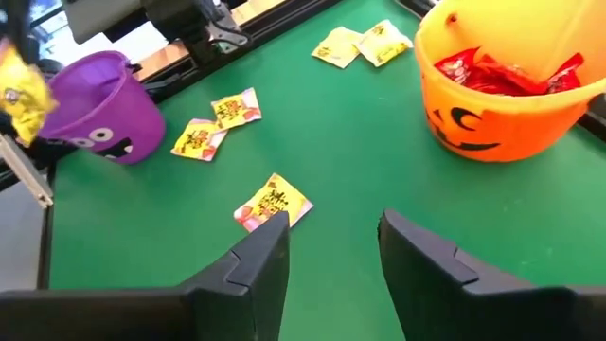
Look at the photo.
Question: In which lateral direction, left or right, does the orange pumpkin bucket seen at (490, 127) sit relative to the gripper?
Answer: My answer: right.

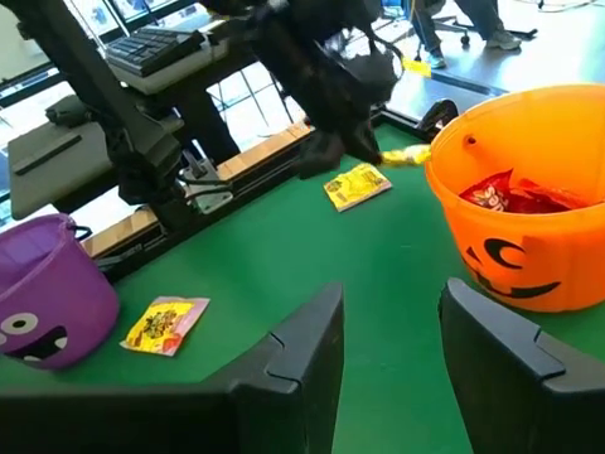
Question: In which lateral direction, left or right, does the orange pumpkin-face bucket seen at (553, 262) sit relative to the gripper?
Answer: My answer: right.

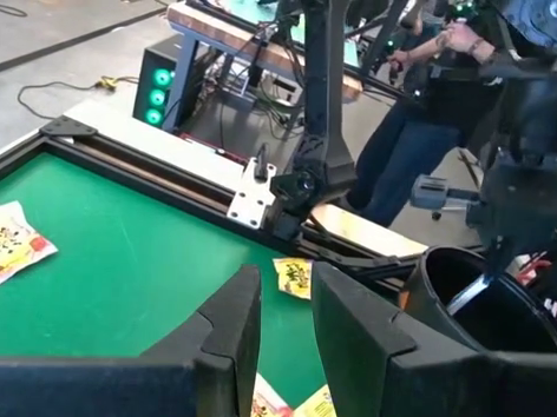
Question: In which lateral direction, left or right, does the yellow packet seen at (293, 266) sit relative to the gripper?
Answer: My answer: right.

